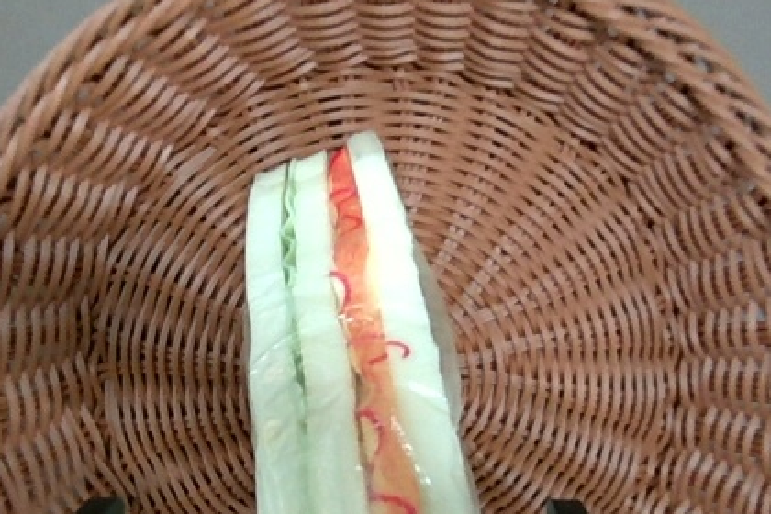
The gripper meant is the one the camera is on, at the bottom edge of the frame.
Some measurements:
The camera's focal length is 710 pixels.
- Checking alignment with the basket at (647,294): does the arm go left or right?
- right
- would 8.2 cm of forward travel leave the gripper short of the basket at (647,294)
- Yes.
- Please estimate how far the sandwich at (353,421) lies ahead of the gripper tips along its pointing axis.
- 8 mm ahead.
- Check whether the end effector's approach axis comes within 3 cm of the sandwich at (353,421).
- Yes.
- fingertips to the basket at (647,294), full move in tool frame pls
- Move 106 mm right, 31 mm up and 105 mm forward.
